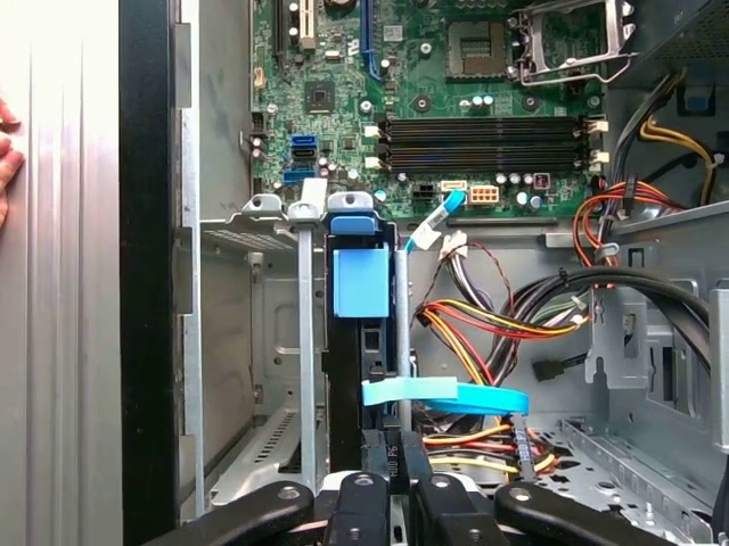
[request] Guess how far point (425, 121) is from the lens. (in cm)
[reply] 30.9 centimeters, roughly.
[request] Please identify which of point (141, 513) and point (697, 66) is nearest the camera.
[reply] It looks like point (141, 513) is nearer.
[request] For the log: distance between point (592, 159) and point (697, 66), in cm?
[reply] Estimated: 8.7 centimeters.
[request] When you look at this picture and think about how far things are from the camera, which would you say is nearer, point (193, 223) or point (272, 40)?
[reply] Point (193, 223), it seems.
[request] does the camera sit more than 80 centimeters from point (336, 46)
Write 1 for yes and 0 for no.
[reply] 0
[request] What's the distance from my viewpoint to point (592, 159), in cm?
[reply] It's about 29.4 centimeters away.
